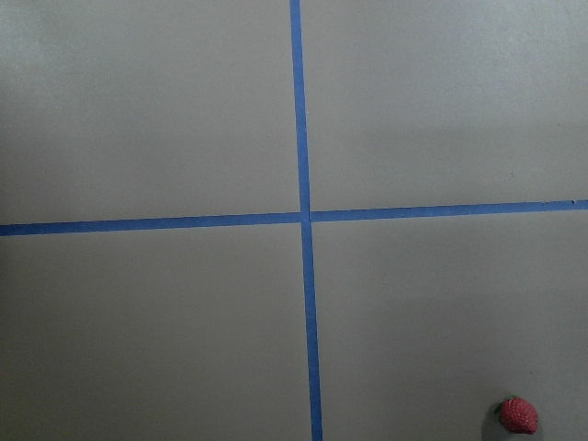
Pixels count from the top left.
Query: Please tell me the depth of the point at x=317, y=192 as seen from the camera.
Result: ~406 mm
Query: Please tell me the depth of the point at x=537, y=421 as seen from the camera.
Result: ~401 mm
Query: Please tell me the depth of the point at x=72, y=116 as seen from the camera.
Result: ~401 mm
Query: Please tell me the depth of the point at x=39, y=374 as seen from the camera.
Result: ~383 mm
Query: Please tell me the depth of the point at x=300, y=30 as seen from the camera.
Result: ~418 mm
